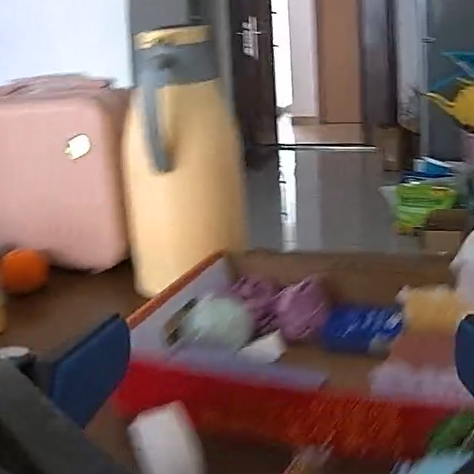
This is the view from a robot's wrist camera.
[request] Which has fewer pixel columns between it and the image's left edge: the yellow thermos jug or the purple bow?
[reply] the yellow thermos jug
[request] In this photo, which edge of the purple bow faces toward the yellow thermos jug: right or left?
[reply] left
[request] Suppose the image were accidentally flipped horizontally. Would the white tape roll then show up to the right or left of the blue packet located at (362, 325)?
[reply] right
[request] To stack the white tape roll on top of the blue packet located at (362, 325), which way across the picture must the white tape roll be moved, left or right?
[reply] right
[request] If you ran a tape measure from the lens to each object, which of the purple bow or the white tape roll would give the larger reading?
[reply] the purple bow
[request] Which of the yellow thermos jug or the purple bow survives longer if the picture is cropped downward from its top?
[reply] the purple bow
